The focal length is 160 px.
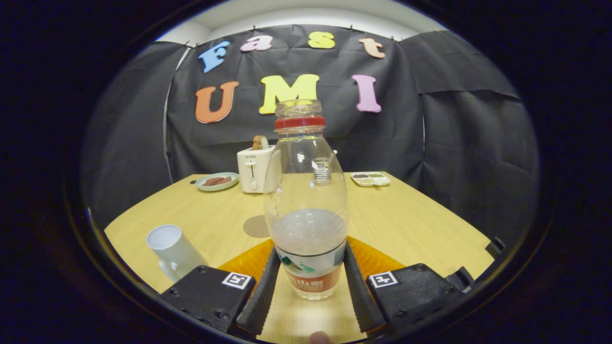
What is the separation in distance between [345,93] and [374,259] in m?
0.875

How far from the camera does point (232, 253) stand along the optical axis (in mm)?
224

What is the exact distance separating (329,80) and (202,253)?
98.7cm

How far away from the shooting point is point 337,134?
769 millimetres

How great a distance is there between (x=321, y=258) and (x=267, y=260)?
0.135 ft

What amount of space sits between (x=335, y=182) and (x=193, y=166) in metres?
1.043

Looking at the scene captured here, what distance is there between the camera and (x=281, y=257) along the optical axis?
4.25 inches

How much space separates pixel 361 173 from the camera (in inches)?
26.31

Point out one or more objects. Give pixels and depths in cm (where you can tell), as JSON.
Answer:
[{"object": "white toaster", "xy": [253, 168], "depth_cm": 45.8}, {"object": "wooden table", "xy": [406, 225], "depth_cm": 29.6}, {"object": "clear plastic bottle", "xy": [306, 210]}, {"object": "plate", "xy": [216, 181]}, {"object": "small divided tray", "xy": [370, 178], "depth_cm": 58.3}, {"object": "round brownish coaster", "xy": [257, 225], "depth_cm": 31.3}]

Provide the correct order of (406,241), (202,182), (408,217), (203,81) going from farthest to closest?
(203,81) → (202,182) → (408,217) → (406,241)

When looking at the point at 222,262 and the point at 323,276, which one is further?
the point at 222,262

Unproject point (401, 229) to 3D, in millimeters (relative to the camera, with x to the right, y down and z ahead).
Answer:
(199, 129, 284)

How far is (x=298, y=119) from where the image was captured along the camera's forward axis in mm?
89

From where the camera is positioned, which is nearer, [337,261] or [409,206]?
[337,261]

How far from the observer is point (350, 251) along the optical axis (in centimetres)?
11.3

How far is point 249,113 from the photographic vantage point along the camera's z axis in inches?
29.32

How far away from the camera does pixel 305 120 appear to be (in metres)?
0.090

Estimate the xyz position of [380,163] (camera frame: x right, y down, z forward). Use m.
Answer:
(0.388, -0.094, 0.813)
